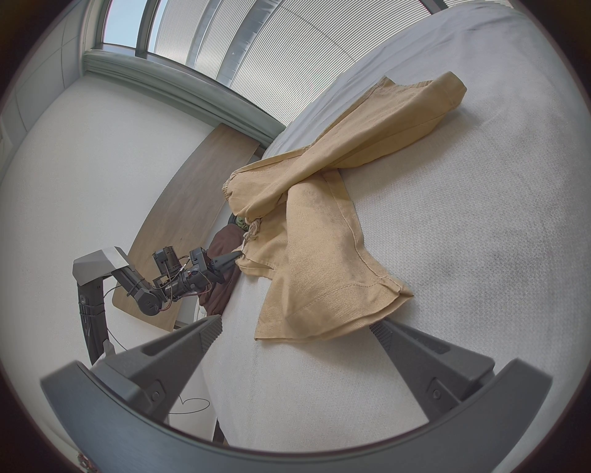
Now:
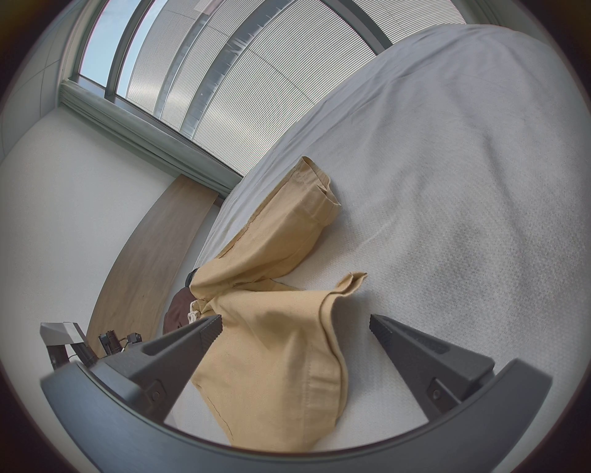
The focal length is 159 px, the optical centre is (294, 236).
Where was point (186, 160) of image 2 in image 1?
[228, 107]
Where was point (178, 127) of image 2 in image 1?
[218, 76]
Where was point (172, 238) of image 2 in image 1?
[213, 184]
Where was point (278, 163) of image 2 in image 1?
[340, 96]
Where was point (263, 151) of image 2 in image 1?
[310, 99]
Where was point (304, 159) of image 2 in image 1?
[386, 77]
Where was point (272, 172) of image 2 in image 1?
[334, 104]
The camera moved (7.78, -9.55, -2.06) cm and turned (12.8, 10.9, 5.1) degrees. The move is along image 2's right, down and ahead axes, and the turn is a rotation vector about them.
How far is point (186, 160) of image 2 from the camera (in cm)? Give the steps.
Match in image 1: (228, 107)
Lens distortion: too large to triangulate
Depth by eye: about 102.7 cm
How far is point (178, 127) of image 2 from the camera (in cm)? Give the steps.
Match in image 1: (218, 76)
Lens distortion: too large to triangulate
Depth by eye: about 96.1 cm
